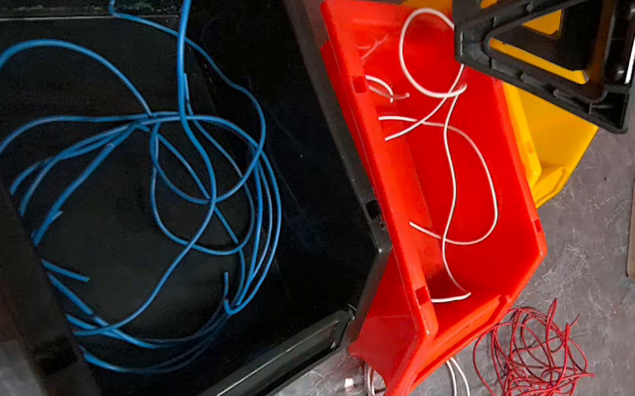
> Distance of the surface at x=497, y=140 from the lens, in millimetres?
I'd estimate 264 millimetres.
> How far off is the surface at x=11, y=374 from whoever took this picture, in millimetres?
That's 183 millimetres.
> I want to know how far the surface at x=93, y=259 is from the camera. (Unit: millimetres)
200 millimetres or so.
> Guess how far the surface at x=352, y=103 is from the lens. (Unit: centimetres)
It's 19.7 centimetres away.
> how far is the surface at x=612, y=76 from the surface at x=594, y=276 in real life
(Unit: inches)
They're about 14.0 inches apart.
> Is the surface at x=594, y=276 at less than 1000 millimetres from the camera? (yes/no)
yes
